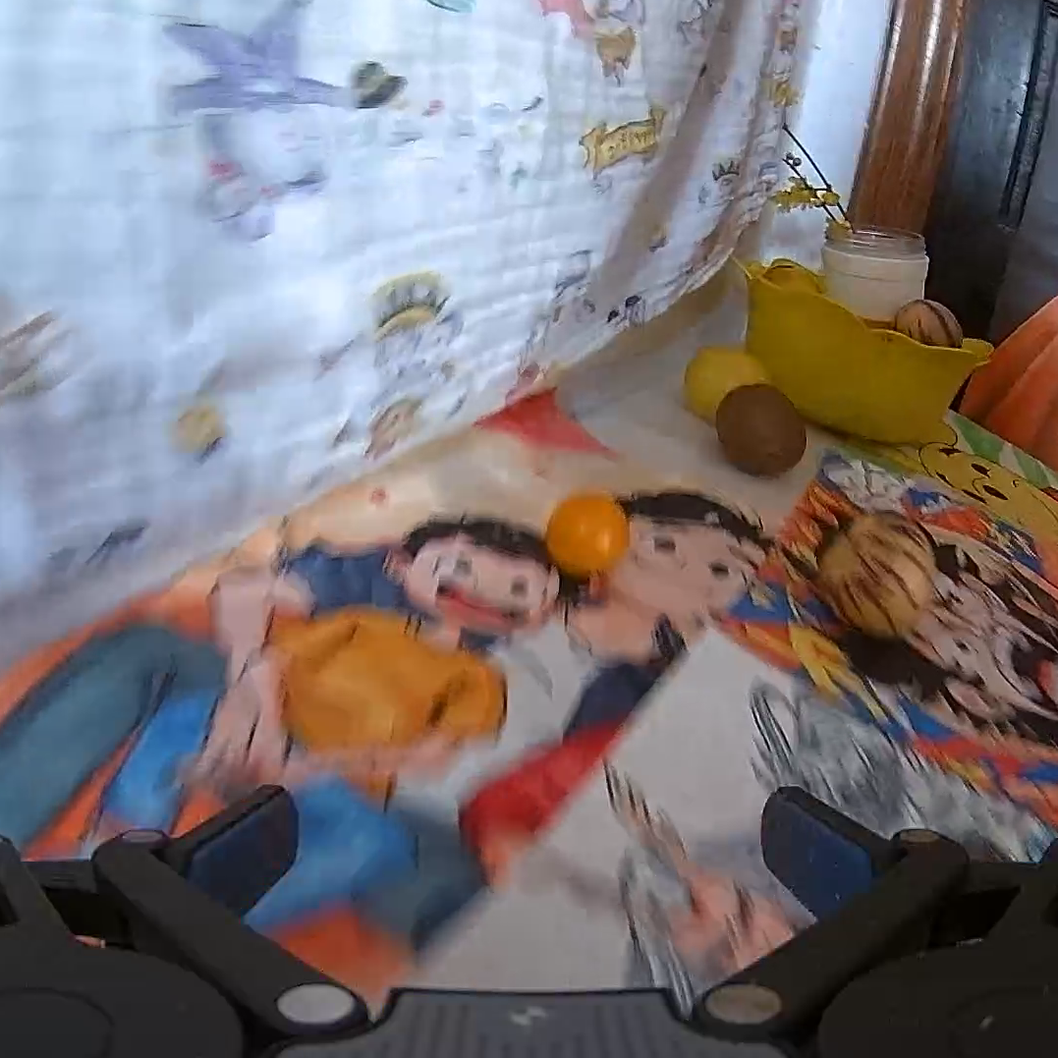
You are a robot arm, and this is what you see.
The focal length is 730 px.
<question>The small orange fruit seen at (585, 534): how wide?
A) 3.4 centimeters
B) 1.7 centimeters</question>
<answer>A</answer>
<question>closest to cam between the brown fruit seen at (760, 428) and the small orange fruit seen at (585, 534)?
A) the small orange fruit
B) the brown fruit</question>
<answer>A</answer>
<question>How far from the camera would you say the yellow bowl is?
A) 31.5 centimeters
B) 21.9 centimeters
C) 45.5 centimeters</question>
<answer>C</answer>
